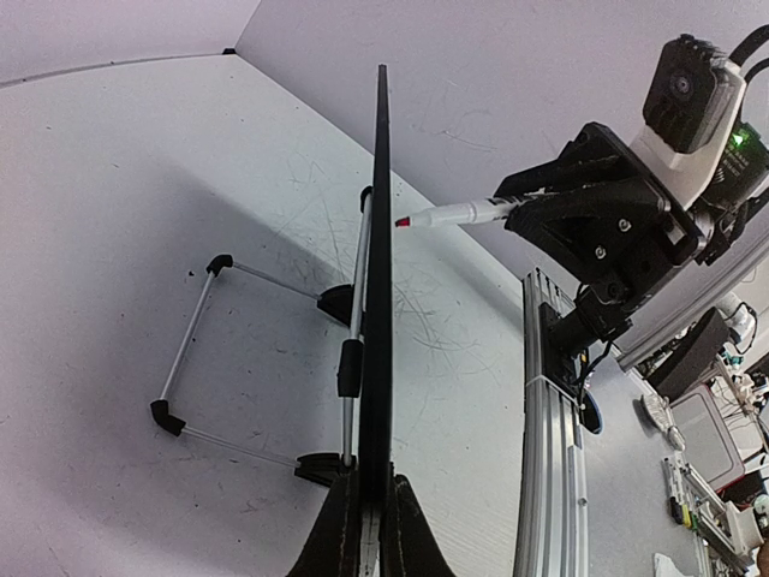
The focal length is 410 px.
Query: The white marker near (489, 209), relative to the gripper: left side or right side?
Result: Aligning the TCP with the white marker near (489, 209) requires a shift to the right.
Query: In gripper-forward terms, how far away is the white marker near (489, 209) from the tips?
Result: Along where the gripper points, the separation between its tips and the white marker near (489, 209) is 4.1 in.
